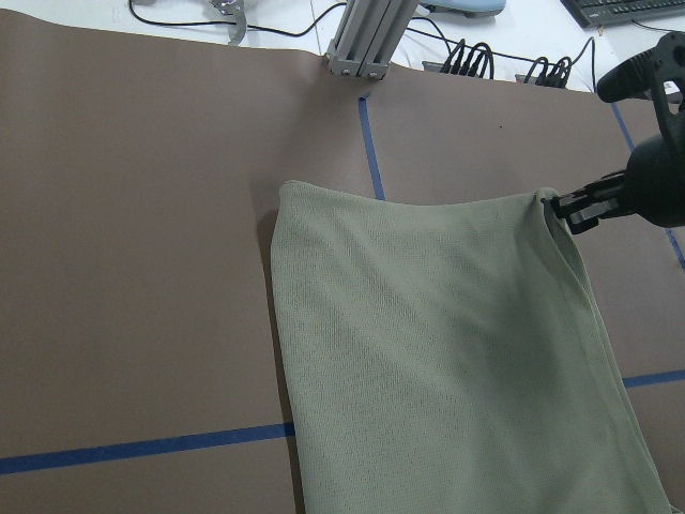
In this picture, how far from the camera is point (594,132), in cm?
Approximately 67.9 cm.

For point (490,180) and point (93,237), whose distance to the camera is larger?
Point (490,180).

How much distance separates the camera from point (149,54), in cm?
Approximately 50.1 cm.

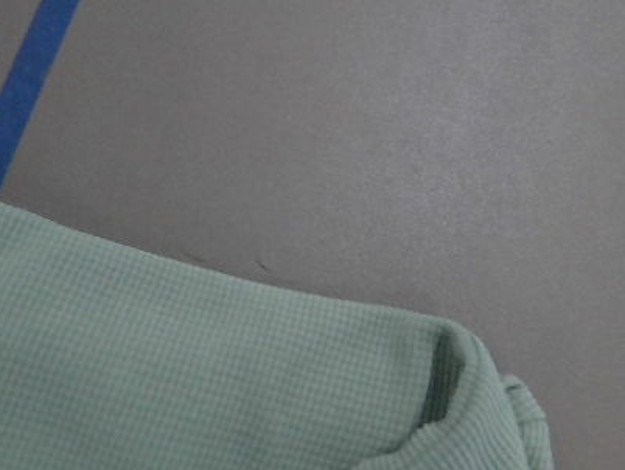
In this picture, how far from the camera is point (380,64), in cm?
Approximately 21.9 cm.

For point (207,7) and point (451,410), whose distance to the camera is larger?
Point (207,7).

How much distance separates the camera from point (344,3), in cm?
Approximately 22.1 cm.

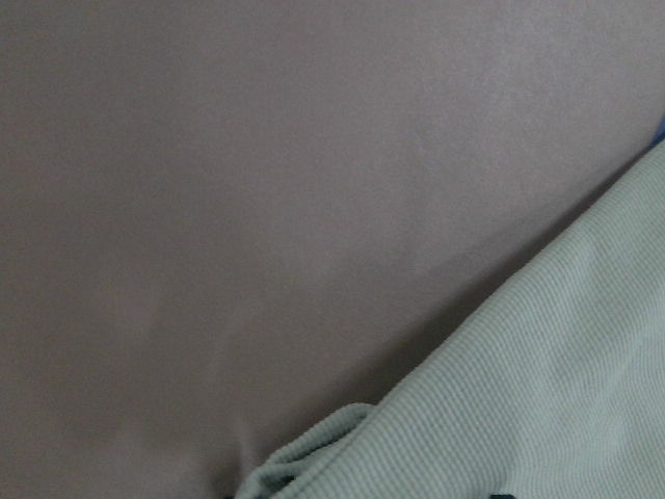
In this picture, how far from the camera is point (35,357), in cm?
Approximately 14.0 cm.

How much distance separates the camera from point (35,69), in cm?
Approximately 13.9 cm.

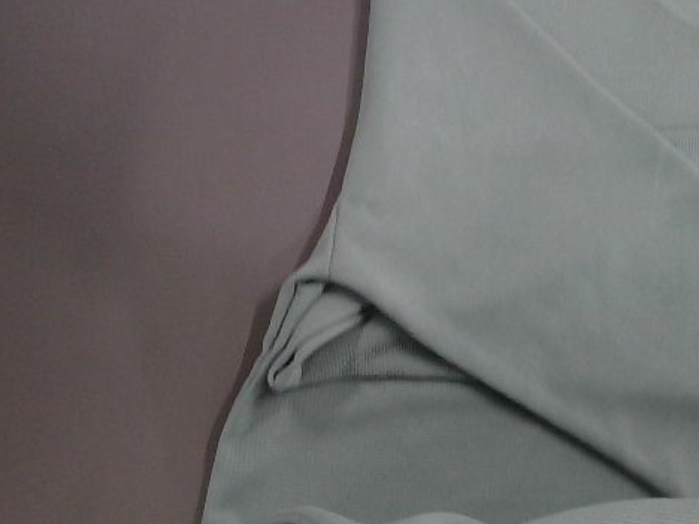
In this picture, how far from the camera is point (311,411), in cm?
Approximately 34.9 cm.

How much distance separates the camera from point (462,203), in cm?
Approximately 37.3 cm.

